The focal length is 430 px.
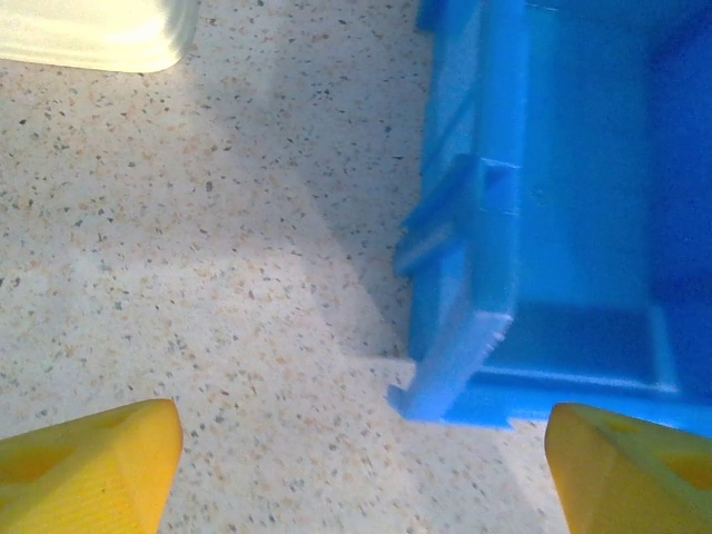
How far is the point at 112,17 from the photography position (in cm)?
17.7

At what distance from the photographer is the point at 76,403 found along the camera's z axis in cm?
18.8

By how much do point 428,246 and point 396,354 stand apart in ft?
0.255

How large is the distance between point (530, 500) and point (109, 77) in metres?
0.291

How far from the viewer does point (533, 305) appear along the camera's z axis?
0.218 meters

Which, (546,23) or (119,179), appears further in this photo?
(546,23)

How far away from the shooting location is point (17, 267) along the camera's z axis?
0.636 feet

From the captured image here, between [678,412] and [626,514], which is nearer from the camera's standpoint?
[626,514]

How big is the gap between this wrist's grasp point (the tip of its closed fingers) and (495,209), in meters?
0.061

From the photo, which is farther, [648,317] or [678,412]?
[648,317]

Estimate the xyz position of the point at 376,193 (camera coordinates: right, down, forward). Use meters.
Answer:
(0.010, -0.037, 0.220)

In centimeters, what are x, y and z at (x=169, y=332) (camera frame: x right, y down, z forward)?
(-8.5, 3.0, 19.8)

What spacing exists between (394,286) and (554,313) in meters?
0.083

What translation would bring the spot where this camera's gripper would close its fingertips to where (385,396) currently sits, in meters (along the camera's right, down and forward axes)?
(0.013, 0.027, 0.112)

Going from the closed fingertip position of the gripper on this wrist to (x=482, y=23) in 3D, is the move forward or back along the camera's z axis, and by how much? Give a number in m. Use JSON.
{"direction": "forward", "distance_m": 0.027}

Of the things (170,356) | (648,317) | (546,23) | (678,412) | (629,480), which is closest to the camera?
(629,480)

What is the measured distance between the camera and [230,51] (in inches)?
8.73

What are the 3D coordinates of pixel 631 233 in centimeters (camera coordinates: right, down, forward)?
(14.8, -1.8, 23.0)

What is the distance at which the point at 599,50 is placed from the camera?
0.803 feet

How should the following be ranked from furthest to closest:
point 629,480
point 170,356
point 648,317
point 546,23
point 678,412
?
point 546,23 → point 648,317 → point 170,356 → point 678,412 → point 629,480

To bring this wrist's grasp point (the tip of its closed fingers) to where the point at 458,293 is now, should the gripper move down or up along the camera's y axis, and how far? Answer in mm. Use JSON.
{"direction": "up", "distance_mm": 27}

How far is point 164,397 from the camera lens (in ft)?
0.633

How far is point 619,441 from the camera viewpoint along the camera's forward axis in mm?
70

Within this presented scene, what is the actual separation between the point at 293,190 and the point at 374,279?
0.195 ft

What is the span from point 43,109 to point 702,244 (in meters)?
0.320

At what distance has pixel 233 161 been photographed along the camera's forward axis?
0.213 m

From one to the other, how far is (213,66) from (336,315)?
0.141m
